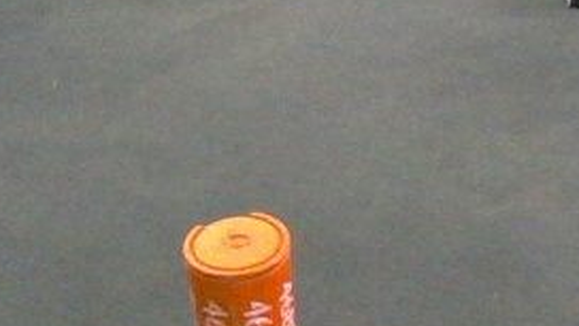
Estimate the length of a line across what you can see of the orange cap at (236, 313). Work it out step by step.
Physical span ~ 4.2 cm
Edge pixels: (196, 321), (295, 304)
Span in the image = sqrt((295 - 196)**2 + (321 - 304)**2) = 100 px
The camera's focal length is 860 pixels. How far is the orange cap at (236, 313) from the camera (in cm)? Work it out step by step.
Distance from the camera = focal length * physical span / span in the image = 860 * 4.2 / 100 = 36.1 cm
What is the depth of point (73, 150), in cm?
59.7
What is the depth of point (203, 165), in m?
0.58
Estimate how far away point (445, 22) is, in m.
0.84
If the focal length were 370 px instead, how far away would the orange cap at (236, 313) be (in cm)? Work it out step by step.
Distance from the camera = focal length * physical span / span in the image = 370 * 4.2 / 100 = 15.5 cm
